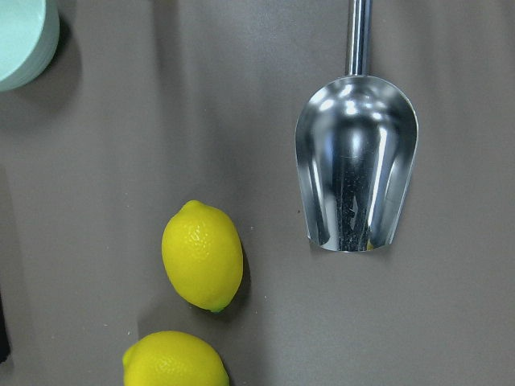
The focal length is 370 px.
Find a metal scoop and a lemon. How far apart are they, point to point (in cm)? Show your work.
Metal scoop: at (356, 132), depth: about 29.7 cm
Lemon: at (201, 247), depth: about 28.6 cm
Gap in the image plane: about 15.2 cm
Depth gap = 29.7 - 28.6 = 1.1 cm
Total distance = sqrt(gap in the image plane^2 + depth gap^2) = sqrt(15.2^2 + 1.1^2) = 15.2 cm
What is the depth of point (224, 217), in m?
0.312
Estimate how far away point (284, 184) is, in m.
0.345
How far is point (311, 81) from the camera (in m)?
0.345
